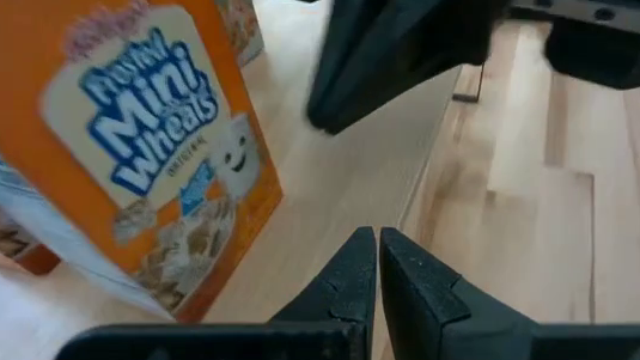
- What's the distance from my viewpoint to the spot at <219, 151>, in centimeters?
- 13.8 cm.
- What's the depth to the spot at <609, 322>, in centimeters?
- 26.4 cm.
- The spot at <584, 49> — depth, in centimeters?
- 14.6 cm.
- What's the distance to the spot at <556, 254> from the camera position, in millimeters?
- 293 mm.
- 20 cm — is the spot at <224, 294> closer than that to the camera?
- Yes.
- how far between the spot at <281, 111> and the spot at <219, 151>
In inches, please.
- 3.8 in.
